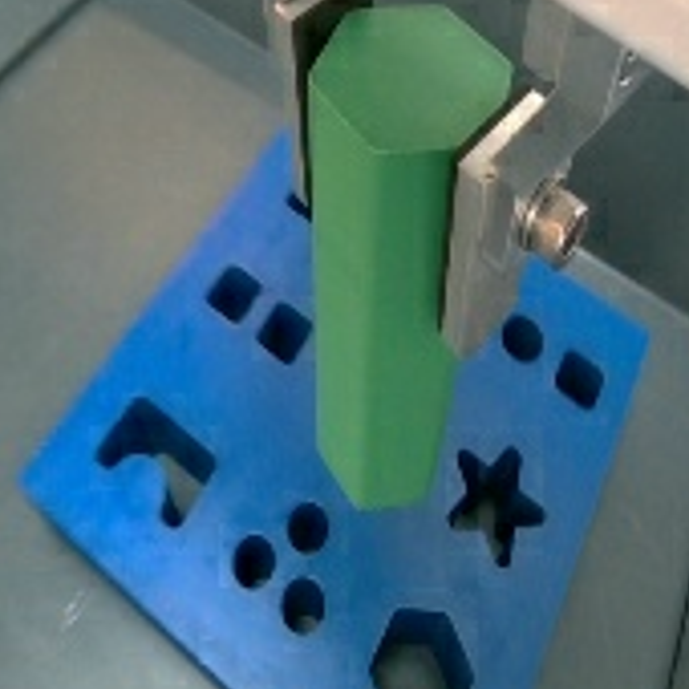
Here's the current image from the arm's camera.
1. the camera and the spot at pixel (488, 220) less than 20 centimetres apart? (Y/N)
Y
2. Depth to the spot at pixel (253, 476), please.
29.5 centimetres
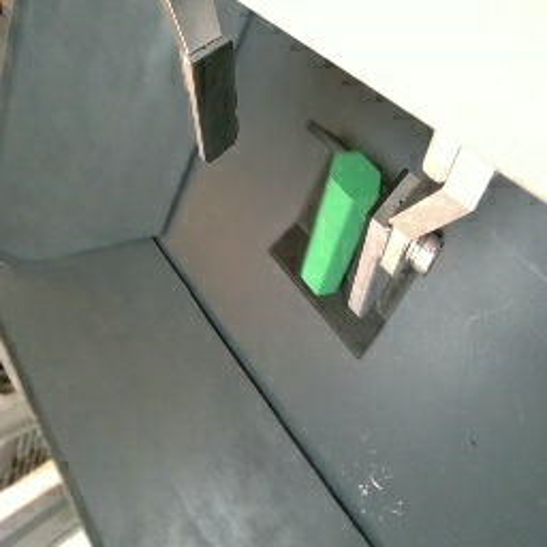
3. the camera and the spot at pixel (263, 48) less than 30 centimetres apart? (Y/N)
N
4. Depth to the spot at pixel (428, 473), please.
31.2 centimetres
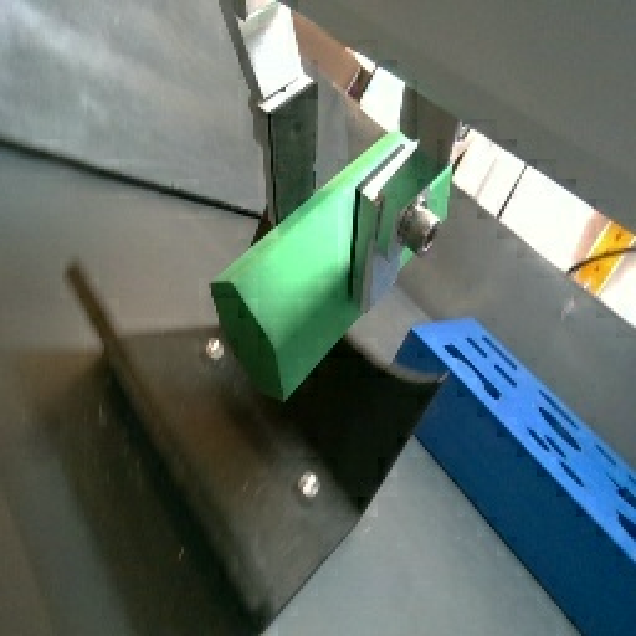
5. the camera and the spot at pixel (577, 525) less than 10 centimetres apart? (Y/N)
N
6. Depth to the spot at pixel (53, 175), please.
26.6 centimetres
